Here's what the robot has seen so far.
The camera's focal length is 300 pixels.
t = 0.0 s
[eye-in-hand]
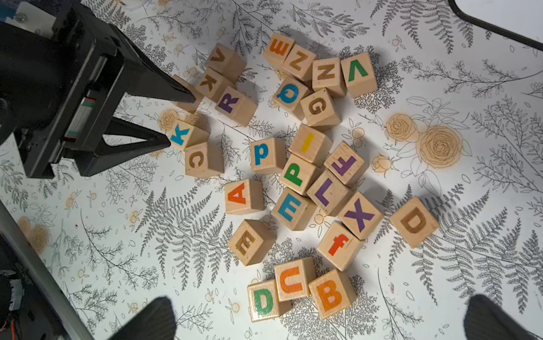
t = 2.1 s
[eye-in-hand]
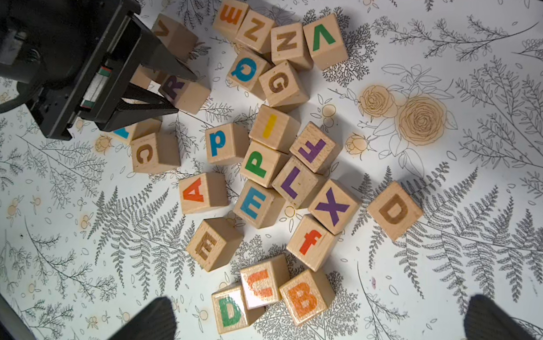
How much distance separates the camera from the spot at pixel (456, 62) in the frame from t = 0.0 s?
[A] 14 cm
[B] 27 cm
[B]
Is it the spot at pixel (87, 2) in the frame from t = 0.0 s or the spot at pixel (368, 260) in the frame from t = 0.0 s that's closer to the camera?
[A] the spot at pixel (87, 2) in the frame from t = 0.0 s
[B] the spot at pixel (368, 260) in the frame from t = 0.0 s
[B]
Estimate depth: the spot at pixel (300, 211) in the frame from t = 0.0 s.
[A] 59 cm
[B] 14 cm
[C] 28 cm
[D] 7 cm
[C]
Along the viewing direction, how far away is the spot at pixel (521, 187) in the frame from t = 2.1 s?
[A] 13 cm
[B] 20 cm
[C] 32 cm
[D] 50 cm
[B]
